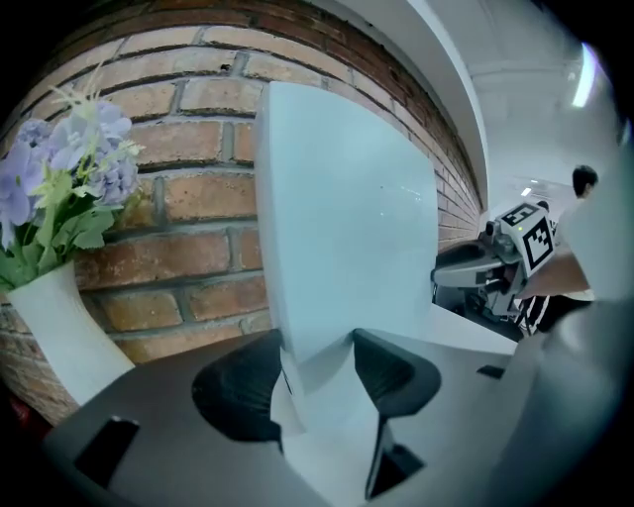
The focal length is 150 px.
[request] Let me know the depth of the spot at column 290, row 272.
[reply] 8.0 cm
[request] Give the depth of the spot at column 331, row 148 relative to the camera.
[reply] 8.5 cm
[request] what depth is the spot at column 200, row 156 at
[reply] 11.4 cm
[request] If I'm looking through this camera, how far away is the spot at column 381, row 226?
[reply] 10.9 cm
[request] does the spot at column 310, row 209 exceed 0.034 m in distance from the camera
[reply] yes
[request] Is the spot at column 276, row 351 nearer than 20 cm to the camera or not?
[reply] yes
